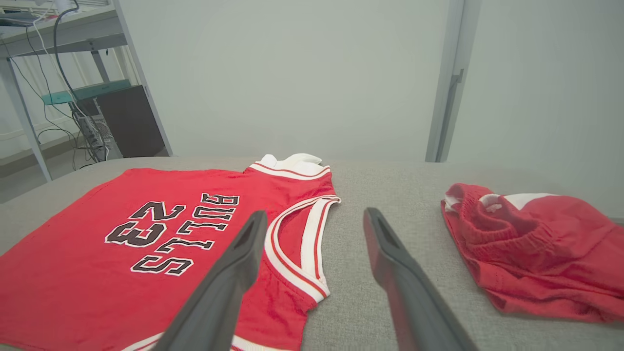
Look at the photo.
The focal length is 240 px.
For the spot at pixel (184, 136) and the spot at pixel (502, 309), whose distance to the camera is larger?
The spot at pixel (184, 136).
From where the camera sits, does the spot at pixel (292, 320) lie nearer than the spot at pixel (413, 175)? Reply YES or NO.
YES.
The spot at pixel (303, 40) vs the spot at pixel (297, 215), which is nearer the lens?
The spot at pixel (297, 215).
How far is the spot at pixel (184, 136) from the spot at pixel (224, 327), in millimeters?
897 mm.
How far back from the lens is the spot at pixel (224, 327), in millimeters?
63 mm.
